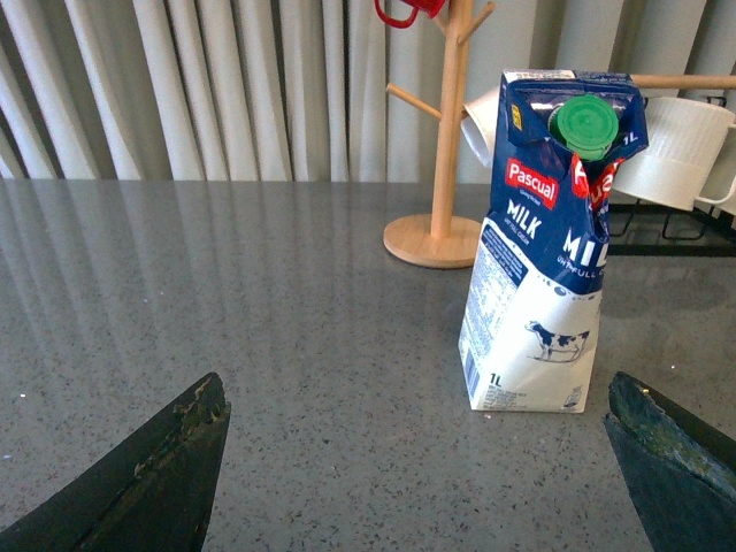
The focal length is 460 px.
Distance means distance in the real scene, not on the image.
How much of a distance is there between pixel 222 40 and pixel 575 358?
60.7 centimetres

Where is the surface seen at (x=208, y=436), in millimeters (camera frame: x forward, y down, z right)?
(89, 30, -31)

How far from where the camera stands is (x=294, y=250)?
0.517m

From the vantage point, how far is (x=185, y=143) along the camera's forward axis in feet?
2.297

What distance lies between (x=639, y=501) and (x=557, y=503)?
0.589 feet

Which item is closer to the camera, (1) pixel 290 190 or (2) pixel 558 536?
(2) pixel 558 536

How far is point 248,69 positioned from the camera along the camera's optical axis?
0.644 meters

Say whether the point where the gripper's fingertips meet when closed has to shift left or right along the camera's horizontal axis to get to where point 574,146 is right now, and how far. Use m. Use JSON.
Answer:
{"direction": "right", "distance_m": 0.091}

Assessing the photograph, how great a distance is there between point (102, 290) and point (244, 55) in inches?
15.39

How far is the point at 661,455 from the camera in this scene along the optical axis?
8.1 cm

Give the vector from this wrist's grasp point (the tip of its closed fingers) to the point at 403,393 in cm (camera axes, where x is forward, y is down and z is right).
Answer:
(21.4, 5.5, 1.5)

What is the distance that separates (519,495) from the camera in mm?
248

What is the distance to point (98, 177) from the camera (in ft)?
2.446

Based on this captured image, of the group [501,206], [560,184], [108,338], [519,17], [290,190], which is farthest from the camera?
[290,190]

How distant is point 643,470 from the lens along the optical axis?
3.38 inches

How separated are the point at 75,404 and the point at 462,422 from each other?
0.837 feet

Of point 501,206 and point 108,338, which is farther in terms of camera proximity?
point 108,338

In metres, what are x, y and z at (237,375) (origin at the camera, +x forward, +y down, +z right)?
(0.331, 0.067, -0.094)

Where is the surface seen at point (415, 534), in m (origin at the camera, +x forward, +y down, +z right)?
(0.227, 0.125, 0.024)

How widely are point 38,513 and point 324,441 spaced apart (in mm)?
225

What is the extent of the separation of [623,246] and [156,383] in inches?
19.51

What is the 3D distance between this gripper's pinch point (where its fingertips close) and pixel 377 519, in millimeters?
166

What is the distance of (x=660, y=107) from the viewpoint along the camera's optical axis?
44.7 centimetres

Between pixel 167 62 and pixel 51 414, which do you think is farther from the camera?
pixel 167 62

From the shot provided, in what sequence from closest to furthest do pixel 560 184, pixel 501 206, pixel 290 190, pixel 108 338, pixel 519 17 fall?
pixel 560 184 → pixel 501 206 → pixel 108 338 → pixel 519 17 → pixel 290 190

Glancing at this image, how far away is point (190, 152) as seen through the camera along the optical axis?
0.709 meters

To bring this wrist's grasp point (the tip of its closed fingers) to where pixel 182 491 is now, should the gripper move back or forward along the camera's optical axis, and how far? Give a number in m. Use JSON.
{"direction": "back", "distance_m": 0.021}
